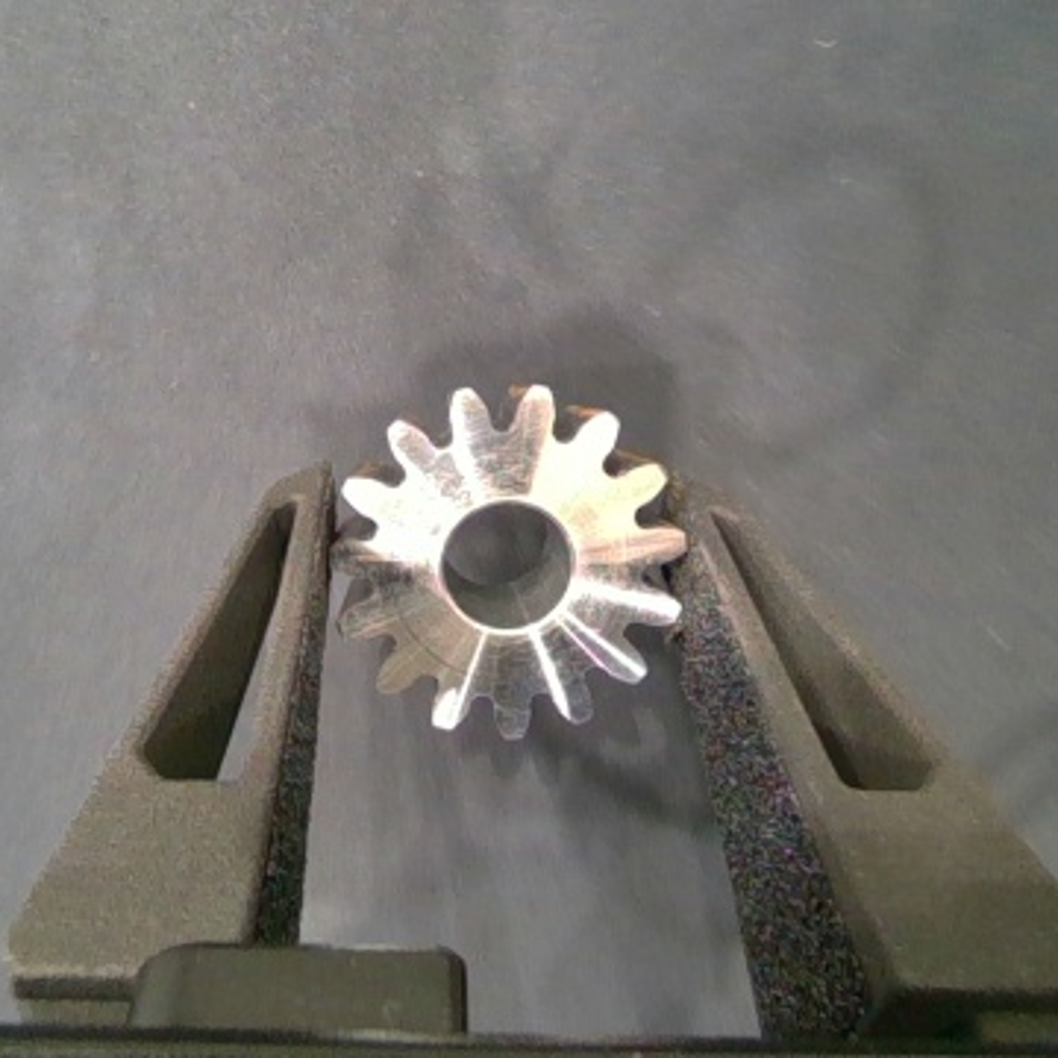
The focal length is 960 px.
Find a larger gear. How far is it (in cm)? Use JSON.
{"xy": [498, 627], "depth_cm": 12.1}
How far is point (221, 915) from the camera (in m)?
0.066
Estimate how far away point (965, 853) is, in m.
0.071
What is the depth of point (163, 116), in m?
0.157
